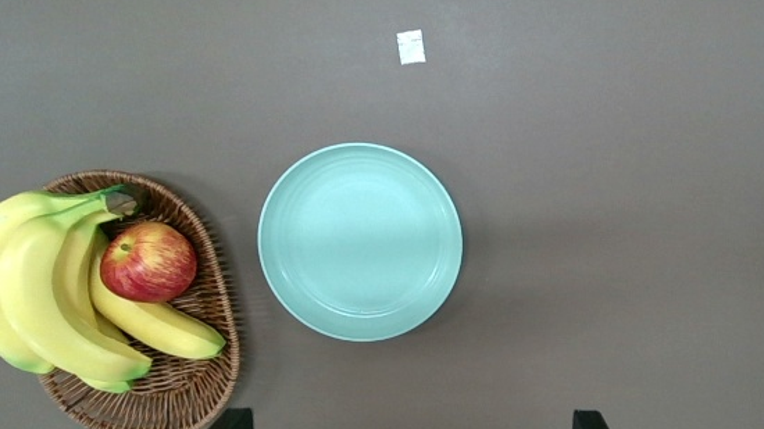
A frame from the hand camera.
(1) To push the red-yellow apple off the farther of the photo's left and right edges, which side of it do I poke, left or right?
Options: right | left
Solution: left
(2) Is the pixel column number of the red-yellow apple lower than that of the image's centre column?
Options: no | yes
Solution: yes
